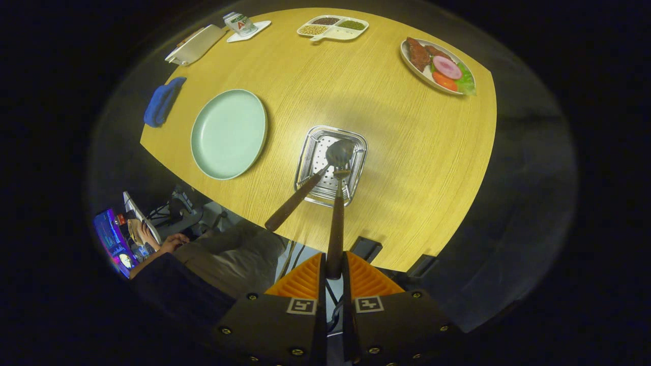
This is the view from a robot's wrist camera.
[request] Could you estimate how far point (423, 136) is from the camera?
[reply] Roughly 26.6 cm.
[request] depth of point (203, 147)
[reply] Roughly 29.4 cm.
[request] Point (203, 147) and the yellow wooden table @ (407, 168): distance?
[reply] Roughly 44.2 cm.
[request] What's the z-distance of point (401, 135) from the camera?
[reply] Roughly 27.0 cm.
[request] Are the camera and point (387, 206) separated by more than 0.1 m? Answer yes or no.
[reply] Yes.
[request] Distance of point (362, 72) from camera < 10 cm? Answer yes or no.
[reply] No.
